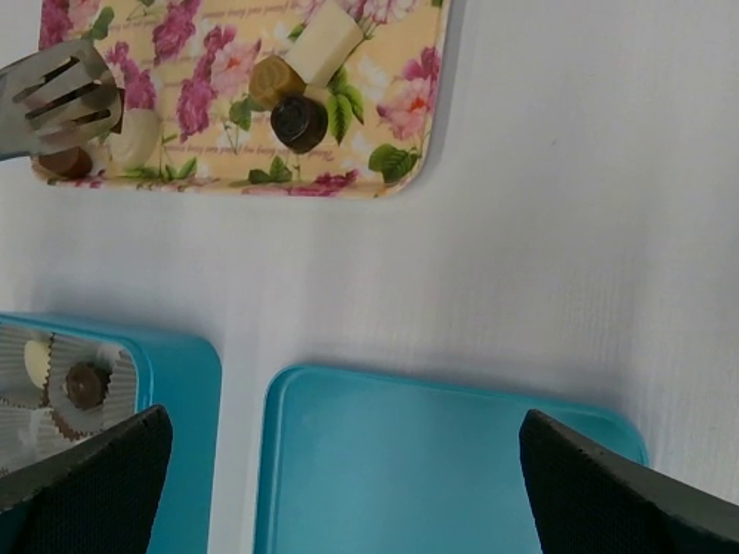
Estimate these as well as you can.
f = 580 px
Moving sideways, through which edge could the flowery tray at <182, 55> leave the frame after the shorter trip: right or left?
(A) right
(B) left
B

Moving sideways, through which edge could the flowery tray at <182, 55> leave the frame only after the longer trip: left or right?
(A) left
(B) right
B

